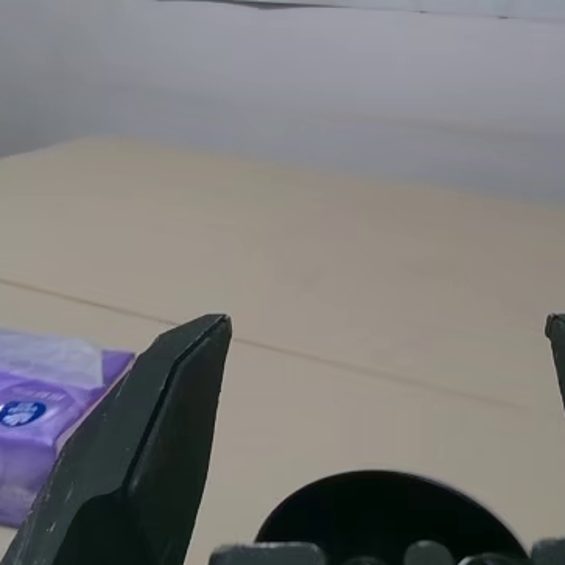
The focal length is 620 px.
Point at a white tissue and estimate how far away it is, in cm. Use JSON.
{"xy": [47, 358], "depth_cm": 33.8}
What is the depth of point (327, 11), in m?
1.277
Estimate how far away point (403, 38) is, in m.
1.243
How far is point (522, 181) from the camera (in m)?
1.262
